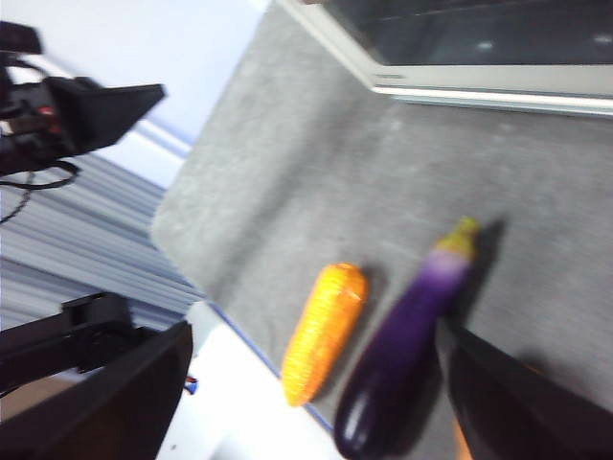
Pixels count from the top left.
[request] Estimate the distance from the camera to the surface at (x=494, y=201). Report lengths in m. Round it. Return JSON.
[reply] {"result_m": 0.35}
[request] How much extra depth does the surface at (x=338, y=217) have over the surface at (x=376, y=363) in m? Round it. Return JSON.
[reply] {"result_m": 0.15}
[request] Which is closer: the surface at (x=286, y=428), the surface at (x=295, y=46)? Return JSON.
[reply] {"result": "surface at (x=286, y=428)"}
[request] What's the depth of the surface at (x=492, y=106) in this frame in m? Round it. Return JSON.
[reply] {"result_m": 0.37}
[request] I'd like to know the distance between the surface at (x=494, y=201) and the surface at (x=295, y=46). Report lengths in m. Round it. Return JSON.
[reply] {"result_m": 0.49}
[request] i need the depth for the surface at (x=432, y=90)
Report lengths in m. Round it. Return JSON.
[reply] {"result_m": 0.41}
